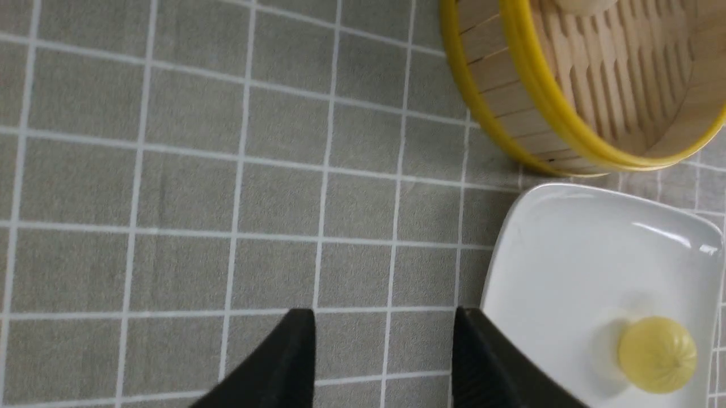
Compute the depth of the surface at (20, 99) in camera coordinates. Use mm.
230 millimetres

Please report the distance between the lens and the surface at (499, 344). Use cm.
9.7 centimetres

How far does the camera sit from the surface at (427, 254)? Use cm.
32.4 centimetres

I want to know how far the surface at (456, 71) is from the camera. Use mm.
326 millimetres

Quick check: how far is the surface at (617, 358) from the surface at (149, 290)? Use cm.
33.7 centimetres

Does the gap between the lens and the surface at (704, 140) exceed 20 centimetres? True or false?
true

